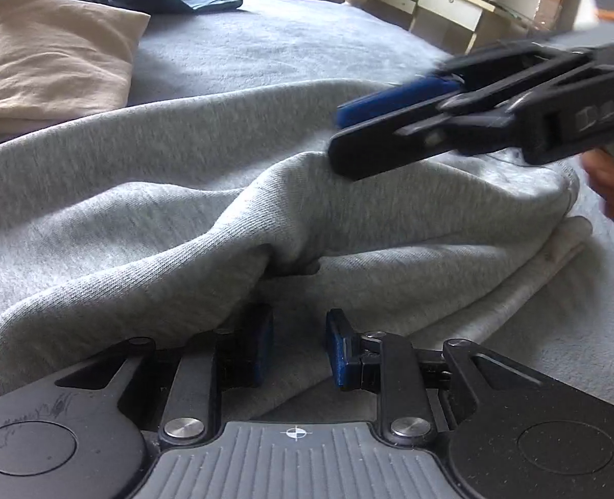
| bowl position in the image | no bowl in this image |
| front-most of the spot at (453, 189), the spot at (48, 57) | the spot at (453, 189) |
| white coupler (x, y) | not visible |
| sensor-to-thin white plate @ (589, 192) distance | thin white plate not visible |
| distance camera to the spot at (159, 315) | 0.099 meters |
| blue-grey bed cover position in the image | (275, 33) |
